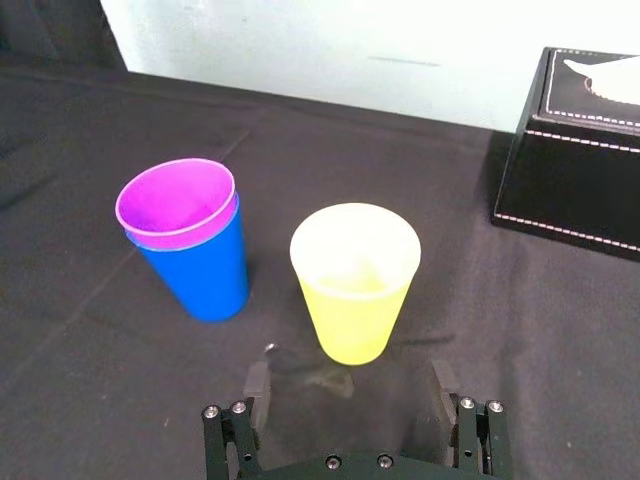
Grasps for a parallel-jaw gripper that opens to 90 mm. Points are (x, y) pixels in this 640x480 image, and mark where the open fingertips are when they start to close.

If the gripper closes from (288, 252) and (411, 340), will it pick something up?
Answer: Yes

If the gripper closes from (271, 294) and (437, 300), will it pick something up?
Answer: Yes

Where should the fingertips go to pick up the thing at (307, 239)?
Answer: [[276, 280], [433, 285]]

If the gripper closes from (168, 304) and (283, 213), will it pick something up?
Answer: No

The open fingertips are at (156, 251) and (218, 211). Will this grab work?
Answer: No

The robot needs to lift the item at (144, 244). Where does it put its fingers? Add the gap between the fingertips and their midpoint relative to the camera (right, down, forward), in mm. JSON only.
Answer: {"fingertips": [[117, 258], [259, 207]], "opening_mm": 85, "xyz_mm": [-78, -8, 232]}

